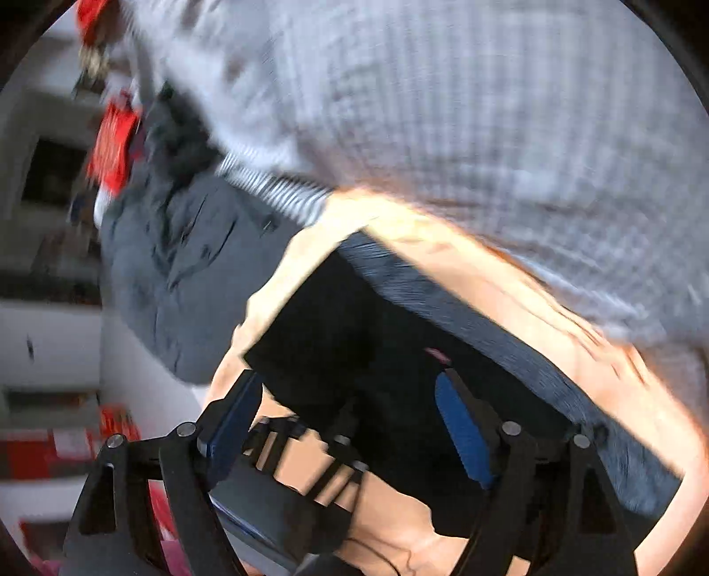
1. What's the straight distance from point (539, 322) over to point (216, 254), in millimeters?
472 mm
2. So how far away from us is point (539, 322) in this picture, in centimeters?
22.3 cm
